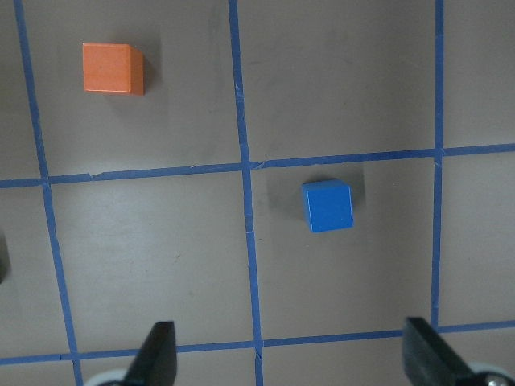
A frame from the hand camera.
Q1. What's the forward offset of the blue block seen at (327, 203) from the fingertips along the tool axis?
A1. 25.7 centimeters in the pointing direction.

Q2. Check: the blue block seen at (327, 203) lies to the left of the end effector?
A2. No

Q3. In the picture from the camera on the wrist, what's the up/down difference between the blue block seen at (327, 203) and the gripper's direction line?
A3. Move 1.8 centimeters up.

